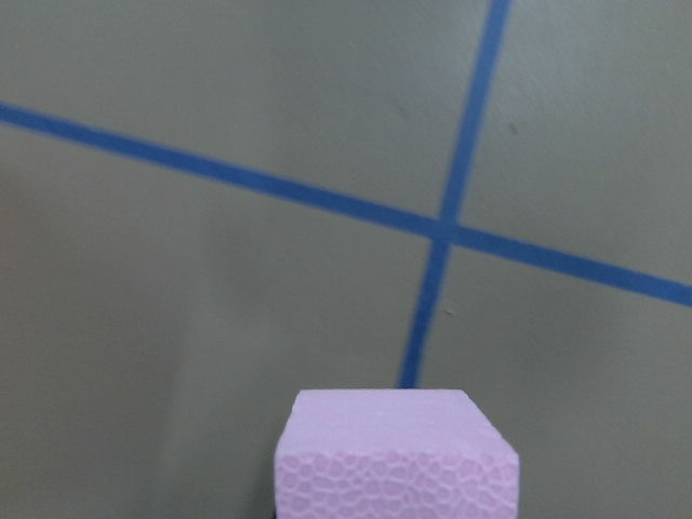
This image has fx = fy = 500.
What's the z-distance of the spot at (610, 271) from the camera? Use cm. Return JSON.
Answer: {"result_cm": 23.2}
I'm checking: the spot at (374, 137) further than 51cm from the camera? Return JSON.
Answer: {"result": false}
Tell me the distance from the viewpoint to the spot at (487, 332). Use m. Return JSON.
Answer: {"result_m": 0.234}
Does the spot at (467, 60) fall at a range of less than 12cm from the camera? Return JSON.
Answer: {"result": false}
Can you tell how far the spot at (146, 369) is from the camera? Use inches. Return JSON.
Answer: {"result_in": 9.6}
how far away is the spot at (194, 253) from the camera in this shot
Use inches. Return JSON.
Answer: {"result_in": 9.6}
